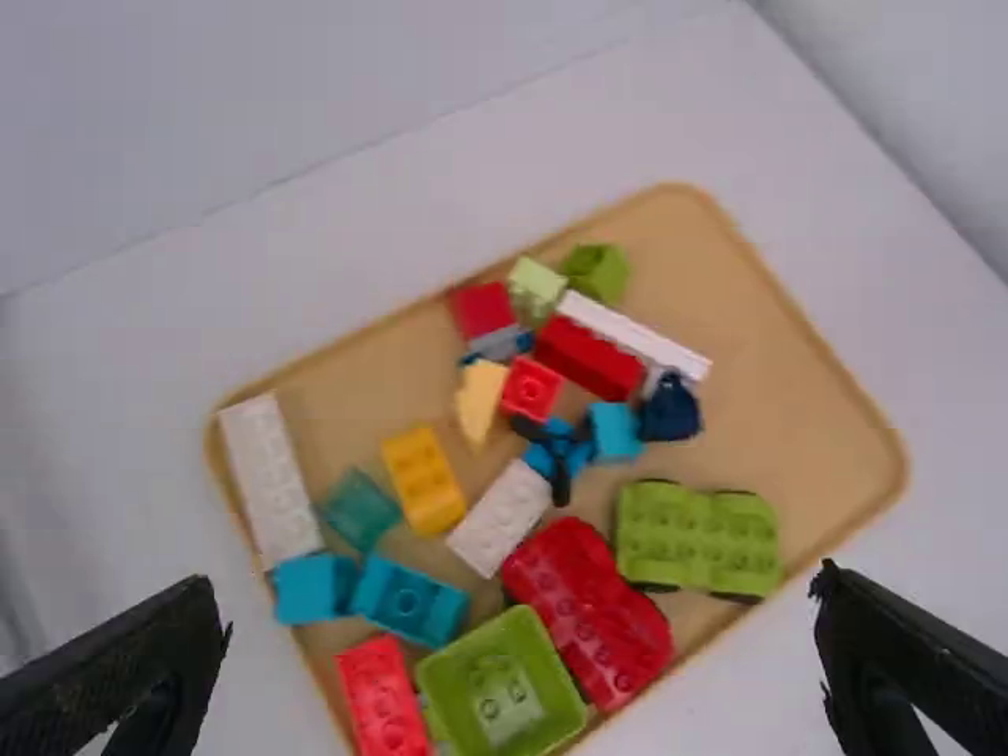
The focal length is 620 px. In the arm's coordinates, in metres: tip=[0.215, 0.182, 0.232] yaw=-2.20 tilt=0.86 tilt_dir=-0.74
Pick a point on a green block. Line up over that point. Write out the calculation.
Green block: pixel (498, 689)
Going straight down, the gripper lands at: (464, 630)
Error right in the picture ≈ 0.019 m
Error up in the picture ≈ -0.028 m
Picture right, in the arm's axes = (cos(yaw), sin(yaw)) = (cos(-2.20), sin(-2.20)) = (-0.589, -0.808)
Picture up, in the arm's axes = (-sin(yaw), cos(yaw)) = (0.808, -0.589)
Move = error right × picture right + error up × picture up = 0.019 × (-0.589, -0.808) + (-0.028) × (0.808, -0.589) = (-0.034, 0.001) m
Target = tip + move = (0.215, 0.182) + (-0.034, 0.001) = (0.181, 0.183) m
Length of the move = √((-0.034)² + 0.001²) = 0.034 m
Lined up before the move (within 0.02 m)? 0.034 ≥ 0.02, so no
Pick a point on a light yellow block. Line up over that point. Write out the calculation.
Light yellow block: pixel (484, 377)
Going straight down, the gripper lands at: (464, 630)
Error right in the picture ≈ 0.008 m
Error up in the picture ≈ 0.138 m
Picture right, in the arm's axes = (cos(yaw), sin(yaw)) = (cos(-2.20), sin(-2.20)) = (-0.589, -0.808)
Picture up, in the arm's axes = (-sin(yaw), cos(yaw)) = (0.808, -0.589)
Move = error right × picture right + error up × picture up = 0.008 × (-0.589, -0.808) + 0.138 × (0.808, -0.589) = (0.107, -0.088) m
Target = tip + move = (0.215, 0.182) + (0.107, -0.088) = (0.322, 0.094) m
Length of the move = √(0.107² + (-0.088)²) = 0.139 m
Lined up before the move (within 0.02 m)? 0.139 ≥ 0.02, so no
